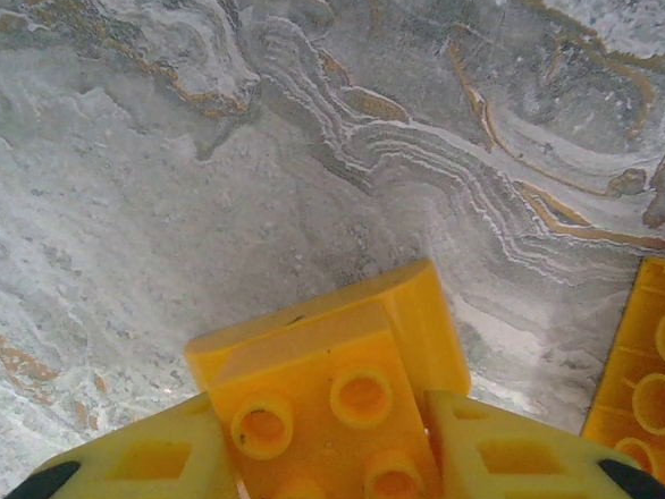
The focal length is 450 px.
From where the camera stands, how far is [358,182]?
107 mm

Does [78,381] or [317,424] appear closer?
[317,424]

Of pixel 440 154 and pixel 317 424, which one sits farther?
pixel 440 154

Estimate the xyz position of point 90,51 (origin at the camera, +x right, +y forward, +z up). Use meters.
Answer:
(-0.056, 0.102, 0.046)

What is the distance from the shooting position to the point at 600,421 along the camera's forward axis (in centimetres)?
11.2

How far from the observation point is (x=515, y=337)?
113mm

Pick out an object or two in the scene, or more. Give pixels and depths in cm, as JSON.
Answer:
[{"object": "yellow brick", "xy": [335, 397], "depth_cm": 7.0}]

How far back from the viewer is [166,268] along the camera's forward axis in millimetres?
108

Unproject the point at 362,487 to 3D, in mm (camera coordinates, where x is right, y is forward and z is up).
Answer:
(5, 74, -40)

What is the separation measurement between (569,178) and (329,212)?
5.9 centimetres

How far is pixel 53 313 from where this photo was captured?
109mm

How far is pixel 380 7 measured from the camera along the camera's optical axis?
102 millimetres

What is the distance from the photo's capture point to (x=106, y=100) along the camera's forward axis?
0.103 m

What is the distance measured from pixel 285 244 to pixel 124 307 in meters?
0.043

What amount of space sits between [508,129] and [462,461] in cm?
7.7

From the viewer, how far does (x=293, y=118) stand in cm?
10.5

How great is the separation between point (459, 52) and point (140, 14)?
7.4cm
